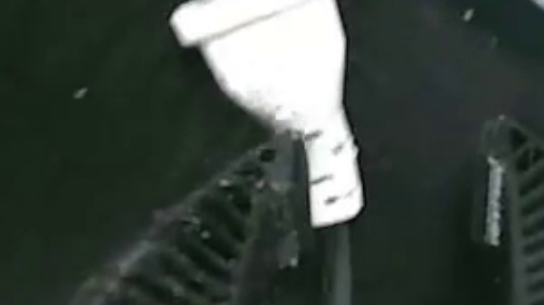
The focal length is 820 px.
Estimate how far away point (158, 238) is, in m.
0.10
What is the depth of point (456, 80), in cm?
13.1
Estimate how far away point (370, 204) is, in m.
0.13
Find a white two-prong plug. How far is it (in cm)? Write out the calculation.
Location: (269, 33)
Opposite edges: (203, 54), (345, 41)
Span in pixels = √((345 - 203)² + (54 - 41)²) = 143 px
Actual span ≈ 2.1 cm
Depth = focal length · actual span / span in pixels = 820 · 2.1 / 143 = 12.0 cm
